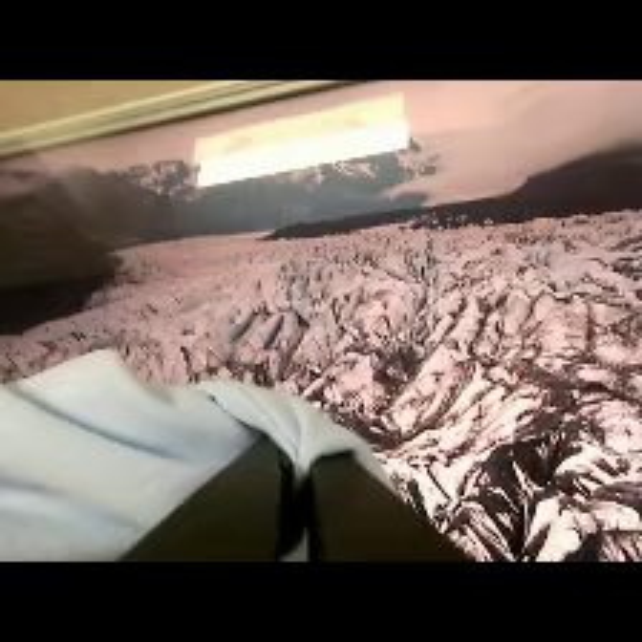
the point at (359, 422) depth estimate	752 mm
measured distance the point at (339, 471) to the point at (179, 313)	819 mm
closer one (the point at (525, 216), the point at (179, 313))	The point at (525, 216)
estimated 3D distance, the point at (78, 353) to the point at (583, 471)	678 mm
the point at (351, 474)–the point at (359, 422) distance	624 mm
